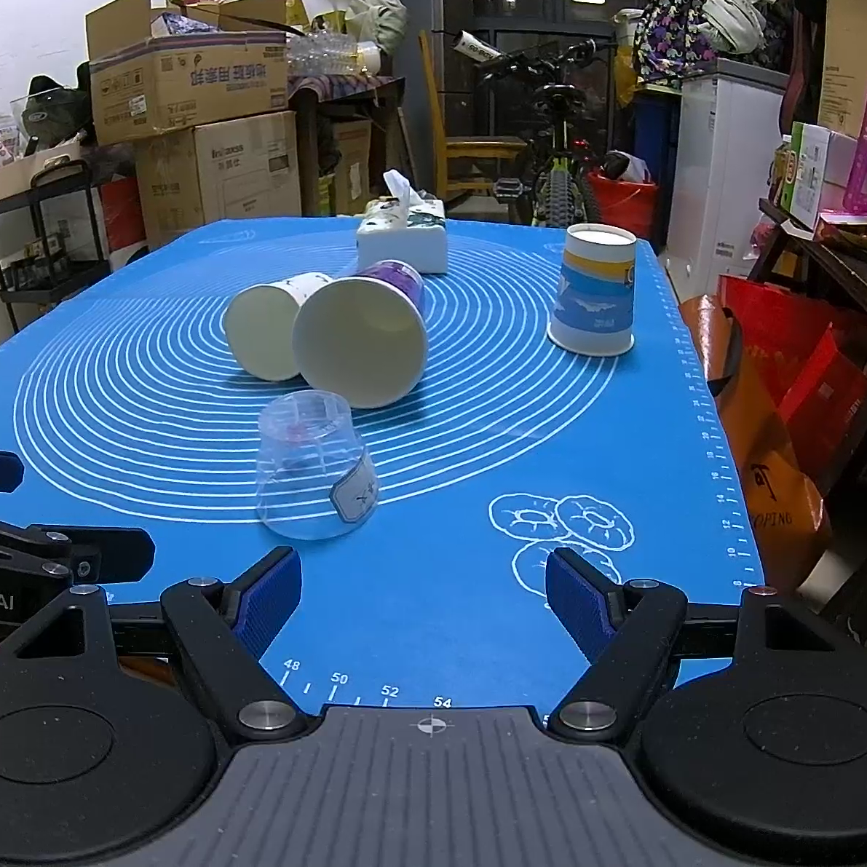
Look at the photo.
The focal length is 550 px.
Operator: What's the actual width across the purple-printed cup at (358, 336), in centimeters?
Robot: 7.9 cm
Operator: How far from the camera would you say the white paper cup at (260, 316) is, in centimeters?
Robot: 34.2 cm
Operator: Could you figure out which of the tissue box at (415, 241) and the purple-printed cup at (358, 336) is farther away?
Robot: the tissue box
